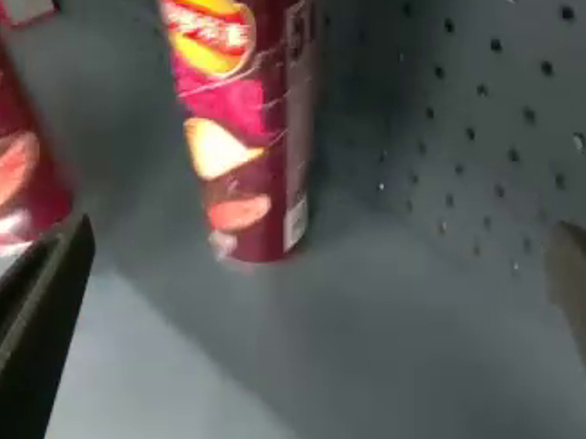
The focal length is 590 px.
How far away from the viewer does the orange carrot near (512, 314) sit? I'd need a view that shows the orange carrot, and this one doesn't.
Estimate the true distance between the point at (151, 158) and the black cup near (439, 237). I can't find the black cup in this picture.
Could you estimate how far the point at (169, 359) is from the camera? 13.2 inches
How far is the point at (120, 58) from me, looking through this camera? 20.3 inches
